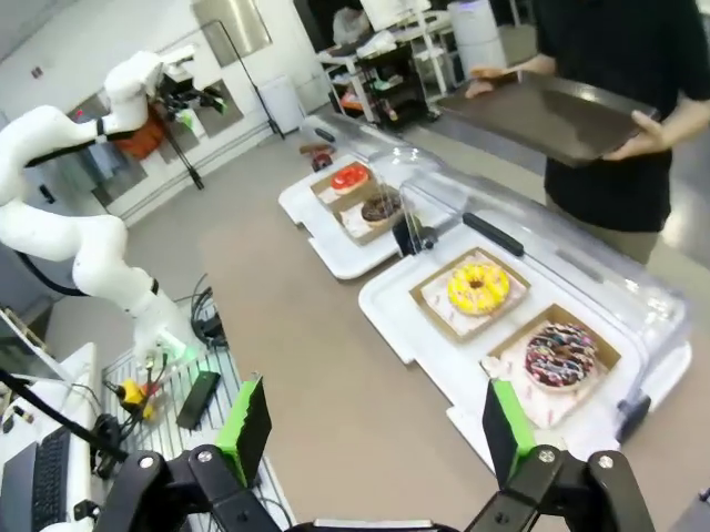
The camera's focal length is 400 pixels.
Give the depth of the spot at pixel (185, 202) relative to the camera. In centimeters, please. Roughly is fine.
I'd say 372 cm.

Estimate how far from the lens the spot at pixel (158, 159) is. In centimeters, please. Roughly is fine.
The camera is 373 cm from the spot at pixel (158, 159).

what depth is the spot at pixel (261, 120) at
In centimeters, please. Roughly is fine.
Roughly 404 cm from the viewpoint.

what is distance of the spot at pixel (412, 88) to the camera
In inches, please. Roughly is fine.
About 128 in.

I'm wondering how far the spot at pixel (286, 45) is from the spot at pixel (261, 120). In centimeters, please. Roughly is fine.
Around 86 cm.

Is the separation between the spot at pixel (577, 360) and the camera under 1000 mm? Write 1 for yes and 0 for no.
1

